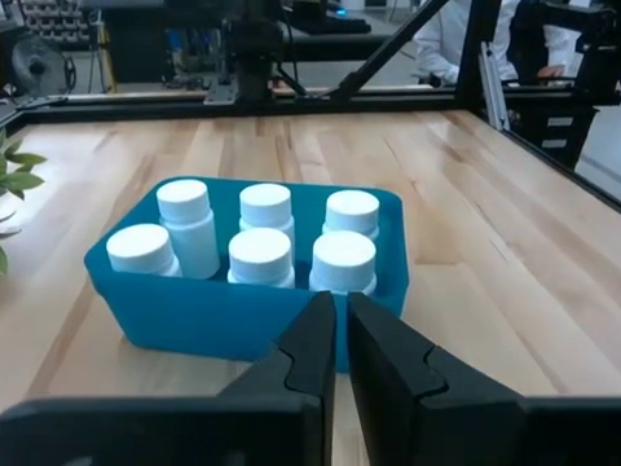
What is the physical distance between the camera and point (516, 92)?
2.392 ft

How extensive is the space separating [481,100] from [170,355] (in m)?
0.67

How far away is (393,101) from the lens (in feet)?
2.15

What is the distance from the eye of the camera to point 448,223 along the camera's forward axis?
332 mm

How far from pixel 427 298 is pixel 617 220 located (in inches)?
7.70

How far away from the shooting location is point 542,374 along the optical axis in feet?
0.71

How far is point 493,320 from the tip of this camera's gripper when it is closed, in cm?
17.4

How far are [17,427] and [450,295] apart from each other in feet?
0.84

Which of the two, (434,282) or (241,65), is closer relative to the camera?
(434,282)

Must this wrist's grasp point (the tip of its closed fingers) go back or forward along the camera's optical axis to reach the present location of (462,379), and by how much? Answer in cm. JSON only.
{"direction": "back", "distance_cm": 4.7}

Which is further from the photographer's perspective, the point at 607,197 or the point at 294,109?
the point at 294,109

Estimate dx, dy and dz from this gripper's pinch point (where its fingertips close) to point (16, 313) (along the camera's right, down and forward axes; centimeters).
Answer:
(-18.4, 2.8, 13.4)

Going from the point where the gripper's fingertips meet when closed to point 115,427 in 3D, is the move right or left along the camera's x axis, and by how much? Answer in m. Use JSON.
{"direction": "left", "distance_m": 0.024}

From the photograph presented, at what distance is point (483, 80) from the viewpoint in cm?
68.5

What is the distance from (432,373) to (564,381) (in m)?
0.20

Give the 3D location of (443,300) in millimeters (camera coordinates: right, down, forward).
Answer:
(82, 42, 261)

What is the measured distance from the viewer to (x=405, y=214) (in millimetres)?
344

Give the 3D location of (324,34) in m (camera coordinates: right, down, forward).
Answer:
(0.032, -0.475, 1.003)

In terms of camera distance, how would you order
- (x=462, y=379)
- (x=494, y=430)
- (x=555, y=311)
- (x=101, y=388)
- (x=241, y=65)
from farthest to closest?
(x=241, y=65) > (x=555, y=311) > (x=101, y=388) > (x=462, y=379) > (x=494, y=430)

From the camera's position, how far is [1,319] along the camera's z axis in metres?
0.24

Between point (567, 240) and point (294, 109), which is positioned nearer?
point (567, 240)

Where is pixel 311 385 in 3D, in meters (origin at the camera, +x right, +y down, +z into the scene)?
(0.000, 0.022, 0.060)

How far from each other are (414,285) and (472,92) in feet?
1.80

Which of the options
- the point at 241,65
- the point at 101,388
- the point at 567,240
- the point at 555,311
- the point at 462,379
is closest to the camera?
the point at 462,379

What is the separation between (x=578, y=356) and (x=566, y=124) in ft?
2.19

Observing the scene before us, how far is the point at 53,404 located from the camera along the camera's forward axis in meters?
0.03

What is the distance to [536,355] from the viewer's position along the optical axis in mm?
228
